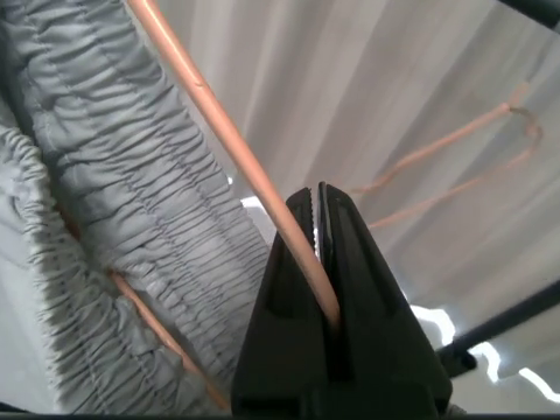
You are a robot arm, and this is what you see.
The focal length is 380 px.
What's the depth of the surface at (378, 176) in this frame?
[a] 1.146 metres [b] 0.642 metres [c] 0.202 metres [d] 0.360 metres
[a]
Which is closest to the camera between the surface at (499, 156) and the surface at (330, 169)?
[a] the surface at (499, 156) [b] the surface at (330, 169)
[a]
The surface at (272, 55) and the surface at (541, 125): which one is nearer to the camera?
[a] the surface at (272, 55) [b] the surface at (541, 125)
[b]
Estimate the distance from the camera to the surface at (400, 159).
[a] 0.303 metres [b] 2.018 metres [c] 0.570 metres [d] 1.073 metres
[d]
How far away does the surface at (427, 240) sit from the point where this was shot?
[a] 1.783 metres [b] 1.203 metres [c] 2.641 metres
[b]
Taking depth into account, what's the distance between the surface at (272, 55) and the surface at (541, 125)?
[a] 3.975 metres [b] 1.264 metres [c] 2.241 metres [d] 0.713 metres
[d]
